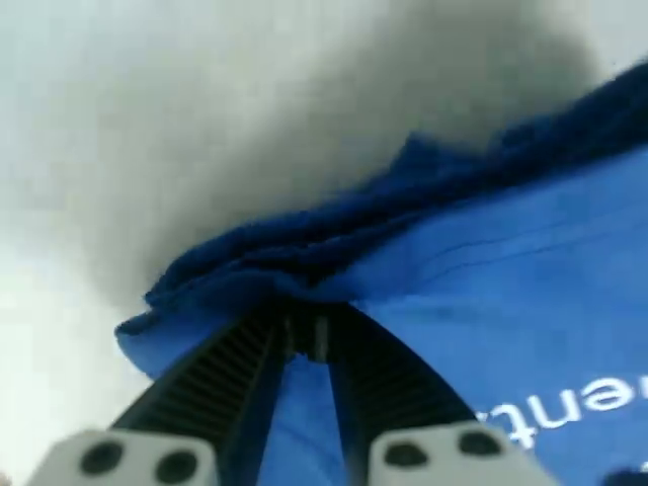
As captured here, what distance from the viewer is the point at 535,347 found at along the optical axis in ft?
0.489

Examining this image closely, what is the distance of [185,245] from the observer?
127mm

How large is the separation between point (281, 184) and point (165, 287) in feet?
0.148

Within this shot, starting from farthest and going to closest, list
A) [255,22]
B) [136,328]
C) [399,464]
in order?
[136,328] > [255,22] > [399,464]

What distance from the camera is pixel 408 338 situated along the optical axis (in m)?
0.145

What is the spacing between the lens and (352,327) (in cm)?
11.6

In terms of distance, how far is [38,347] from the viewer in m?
0.141

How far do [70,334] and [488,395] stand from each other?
0.442ft

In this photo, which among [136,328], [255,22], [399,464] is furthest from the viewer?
[136,328]

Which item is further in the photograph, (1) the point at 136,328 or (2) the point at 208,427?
(1) the point at 136,328

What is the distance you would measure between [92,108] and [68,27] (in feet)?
0.059

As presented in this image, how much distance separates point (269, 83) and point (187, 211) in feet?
0.132

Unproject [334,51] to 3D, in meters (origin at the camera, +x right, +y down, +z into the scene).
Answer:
(0.000, -0.045, 0.106)

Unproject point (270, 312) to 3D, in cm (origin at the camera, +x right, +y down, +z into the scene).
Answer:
(-1.7, 1.8, 12.1)

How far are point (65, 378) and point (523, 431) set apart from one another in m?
0.154

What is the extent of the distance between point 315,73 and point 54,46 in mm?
61

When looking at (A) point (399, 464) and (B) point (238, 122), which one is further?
(B) point (238, 122)

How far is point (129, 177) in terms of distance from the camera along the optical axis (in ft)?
0.389

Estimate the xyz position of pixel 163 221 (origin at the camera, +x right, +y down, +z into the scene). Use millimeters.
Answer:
(-46, -6, 124)

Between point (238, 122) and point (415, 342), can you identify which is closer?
point (238, 122)

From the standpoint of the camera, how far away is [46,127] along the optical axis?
4.46 inches

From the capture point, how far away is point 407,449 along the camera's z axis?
2.94 inches

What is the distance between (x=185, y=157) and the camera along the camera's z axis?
116mm
